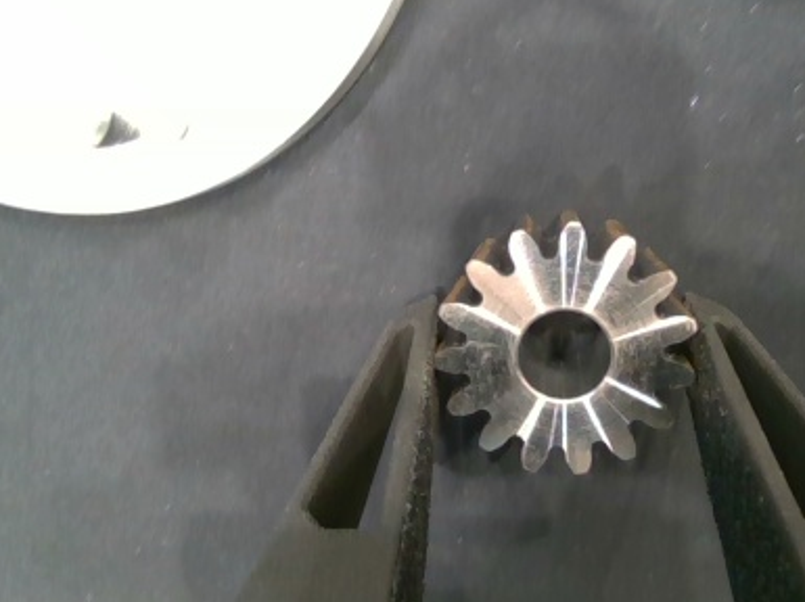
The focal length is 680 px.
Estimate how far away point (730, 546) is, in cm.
9.4
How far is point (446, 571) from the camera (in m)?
0.151
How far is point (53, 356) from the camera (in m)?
0.145
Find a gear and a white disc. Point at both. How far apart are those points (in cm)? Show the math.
Gear: at (565, 302), depth ≈ 11.1 cm
White disc: at (78, 93), depth ≈ 12.3 cm
Gap across the image ≈ 9.6 cm
Depth gap = 12.3 − 11.1 = 1.2 cm
Total distance = √(gap across the image² + depth gap²) = √(9.6² + 1.2²) = 9.7 cm
